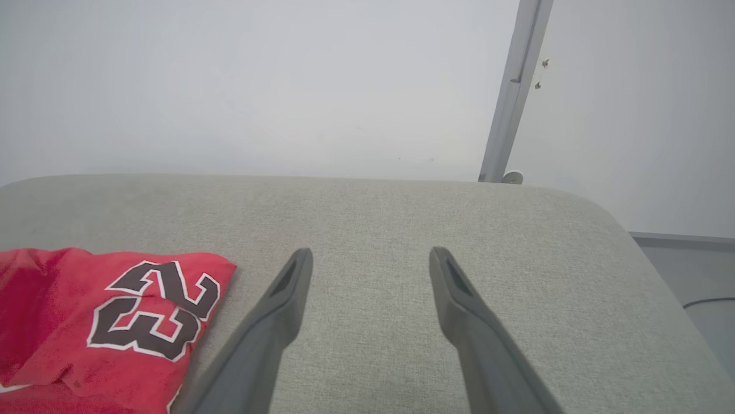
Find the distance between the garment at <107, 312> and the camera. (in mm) Around 208 mm.
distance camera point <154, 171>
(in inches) Around 26.4 in.
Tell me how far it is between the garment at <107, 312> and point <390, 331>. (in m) Around 0.223 m.
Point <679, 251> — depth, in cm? Around 75.4 cm.
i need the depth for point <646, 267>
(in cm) Around 31.0 cm.
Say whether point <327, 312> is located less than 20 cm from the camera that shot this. No.
